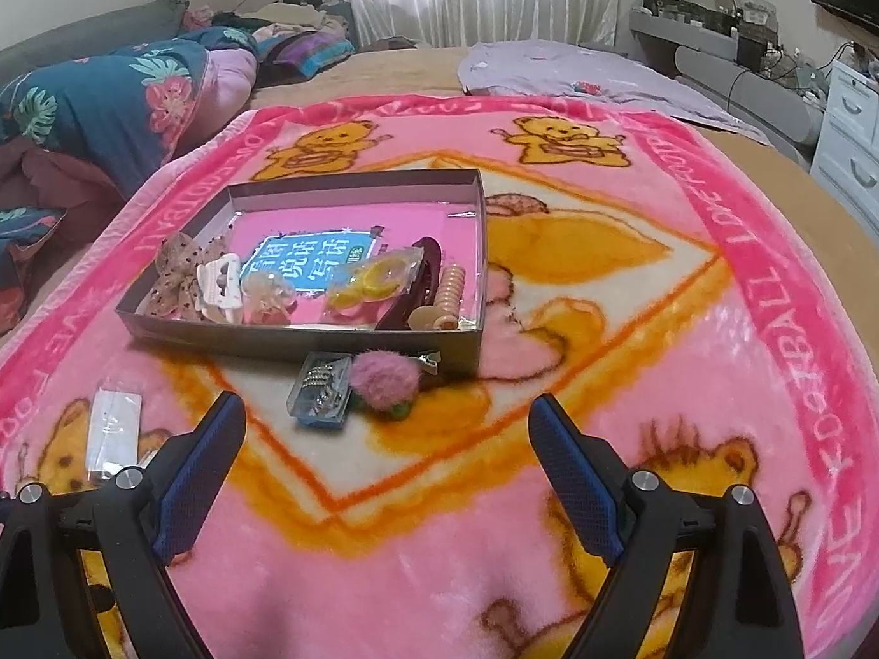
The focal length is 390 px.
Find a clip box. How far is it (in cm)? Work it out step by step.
Pixel: (320, 395)
Edges: (314, 428), (325, 353)
Size in the image = √((325 − 314)² + (428 − 353)²) = 76 px
Physical size ≈ 4.6 cm
Depth = focal length × physical size / size in the image = 390 × 4.6 / 76 = 23.6 cm
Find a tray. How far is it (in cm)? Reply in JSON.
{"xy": [295, 341], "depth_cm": 24.3}
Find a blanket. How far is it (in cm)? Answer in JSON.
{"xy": [676, 386], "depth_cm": 19.9}
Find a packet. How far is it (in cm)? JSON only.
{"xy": [113, 437], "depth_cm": 20.8}
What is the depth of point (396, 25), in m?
2.228
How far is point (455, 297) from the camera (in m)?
0.270
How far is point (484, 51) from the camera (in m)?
1.230
